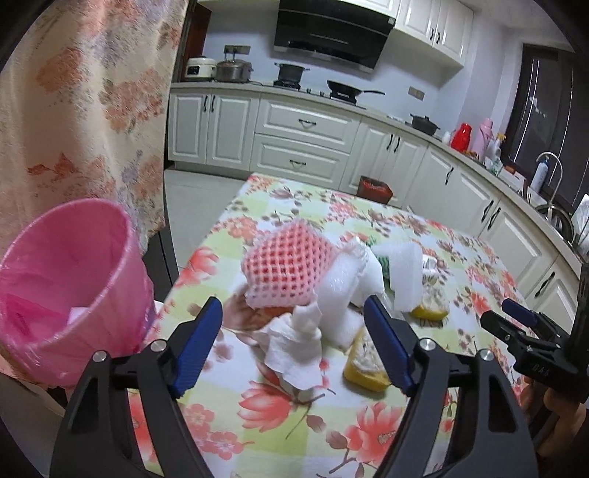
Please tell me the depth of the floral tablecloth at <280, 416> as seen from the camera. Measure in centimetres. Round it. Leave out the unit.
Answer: 16
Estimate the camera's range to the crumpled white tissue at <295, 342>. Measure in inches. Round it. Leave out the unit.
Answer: 7
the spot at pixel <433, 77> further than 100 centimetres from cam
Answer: yes
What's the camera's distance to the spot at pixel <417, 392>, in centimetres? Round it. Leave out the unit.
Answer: 5
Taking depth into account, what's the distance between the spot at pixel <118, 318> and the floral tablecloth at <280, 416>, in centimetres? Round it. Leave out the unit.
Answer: 18
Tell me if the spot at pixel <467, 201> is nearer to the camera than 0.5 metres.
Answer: no
